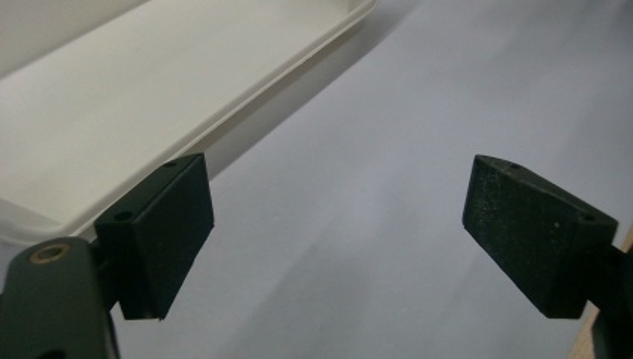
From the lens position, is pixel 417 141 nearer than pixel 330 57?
Yes

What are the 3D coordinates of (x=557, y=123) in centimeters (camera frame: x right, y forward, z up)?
(13.0, 17.4, 3.0)

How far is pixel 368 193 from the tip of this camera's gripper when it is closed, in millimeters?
57

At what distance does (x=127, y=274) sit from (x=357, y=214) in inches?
4.04

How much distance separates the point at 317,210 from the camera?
0.16 m

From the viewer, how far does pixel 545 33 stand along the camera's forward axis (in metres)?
0.22

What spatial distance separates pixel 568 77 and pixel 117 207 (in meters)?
0.24

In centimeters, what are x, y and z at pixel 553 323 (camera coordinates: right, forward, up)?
(8.9, 12.1, -5.4)

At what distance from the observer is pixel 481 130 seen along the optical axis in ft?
0.57

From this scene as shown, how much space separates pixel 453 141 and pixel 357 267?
0.09 meters

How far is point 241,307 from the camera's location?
135 mm

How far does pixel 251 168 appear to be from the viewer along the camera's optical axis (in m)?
0.17

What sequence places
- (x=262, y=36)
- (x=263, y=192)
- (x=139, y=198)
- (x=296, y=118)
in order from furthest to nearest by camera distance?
(x=262, y=36), (x=296, y=118), (x=263, y=192), (x=139, y=198)

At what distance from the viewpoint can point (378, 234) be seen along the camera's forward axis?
148 mm

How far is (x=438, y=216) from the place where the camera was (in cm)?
15.0

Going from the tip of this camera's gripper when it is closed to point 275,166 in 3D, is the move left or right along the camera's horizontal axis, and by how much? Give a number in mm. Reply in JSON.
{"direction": "left", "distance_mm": 27}

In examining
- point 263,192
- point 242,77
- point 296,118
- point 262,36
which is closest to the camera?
point 263,192

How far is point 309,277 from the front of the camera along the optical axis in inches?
5.49

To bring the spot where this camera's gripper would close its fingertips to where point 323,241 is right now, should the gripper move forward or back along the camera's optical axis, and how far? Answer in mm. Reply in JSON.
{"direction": "forward", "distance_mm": 40}

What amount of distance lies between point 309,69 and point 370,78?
0.134 ft

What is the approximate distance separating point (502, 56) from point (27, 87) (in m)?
0.33

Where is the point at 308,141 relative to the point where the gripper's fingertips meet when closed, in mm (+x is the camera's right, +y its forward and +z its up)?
(-9, 73, 17)

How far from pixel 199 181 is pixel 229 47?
0.558 feet

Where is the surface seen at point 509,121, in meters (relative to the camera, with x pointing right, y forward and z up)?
(0.106, 0.177, 0.032)

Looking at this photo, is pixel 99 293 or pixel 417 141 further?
pixel 417 141

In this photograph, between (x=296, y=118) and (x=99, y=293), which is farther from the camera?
(x=296, y=118)

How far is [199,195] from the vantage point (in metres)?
0.10
